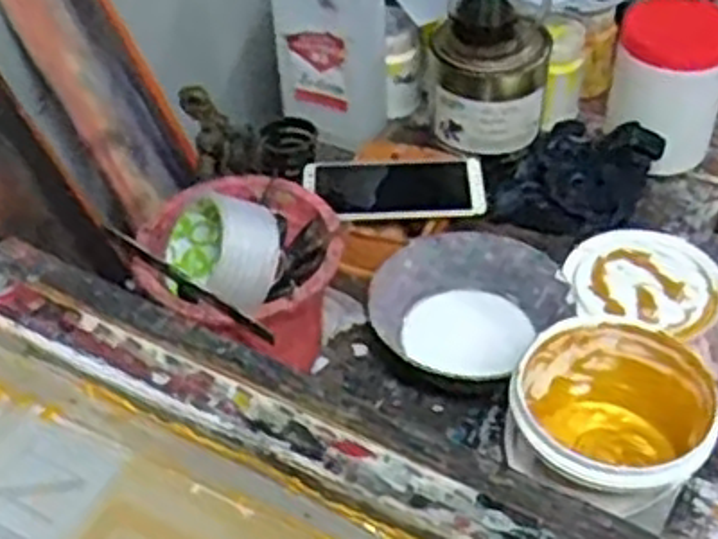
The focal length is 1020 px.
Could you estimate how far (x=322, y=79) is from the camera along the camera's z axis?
3.315ft

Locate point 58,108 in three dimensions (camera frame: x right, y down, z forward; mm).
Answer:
(-254, -136, 850)

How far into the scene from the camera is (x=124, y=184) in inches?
33.86

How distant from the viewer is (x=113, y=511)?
56.2 centimetres

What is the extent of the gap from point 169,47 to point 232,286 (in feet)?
1.16

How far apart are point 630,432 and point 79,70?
1.684ft

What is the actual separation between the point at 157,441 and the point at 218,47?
0.58 m

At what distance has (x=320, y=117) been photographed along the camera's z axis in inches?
40.83

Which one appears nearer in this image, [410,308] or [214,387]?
[214,387]

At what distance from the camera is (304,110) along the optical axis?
1029 millimetres

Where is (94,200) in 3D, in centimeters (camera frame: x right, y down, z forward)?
(-22.6, -5.9, 86.1)

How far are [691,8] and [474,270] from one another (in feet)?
1.09

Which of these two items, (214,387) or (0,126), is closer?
(214,387)

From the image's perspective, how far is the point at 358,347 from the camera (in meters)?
0.84

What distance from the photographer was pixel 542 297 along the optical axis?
0.82m

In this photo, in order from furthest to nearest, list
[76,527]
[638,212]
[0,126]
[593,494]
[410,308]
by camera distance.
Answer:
1. [638,212]
2. [410,308]
3. [0,126]
4. [593,494]
5. [76,527]

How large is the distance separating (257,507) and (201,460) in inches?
1.80

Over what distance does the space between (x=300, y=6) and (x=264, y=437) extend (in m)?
0.52

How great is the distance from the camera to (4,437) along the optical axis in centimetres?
59.3

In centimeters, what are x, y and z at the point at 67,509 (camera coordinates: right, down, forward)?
(-16.3, 13.4, 56.2)

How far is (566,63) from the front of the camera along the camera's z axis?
1019 mm

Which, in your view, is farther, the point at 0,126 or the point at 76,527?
the point at 0,126

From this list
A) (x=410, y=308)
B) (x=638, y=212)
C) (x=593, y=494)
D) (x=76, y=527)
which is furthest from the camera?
(x=638, y=212)
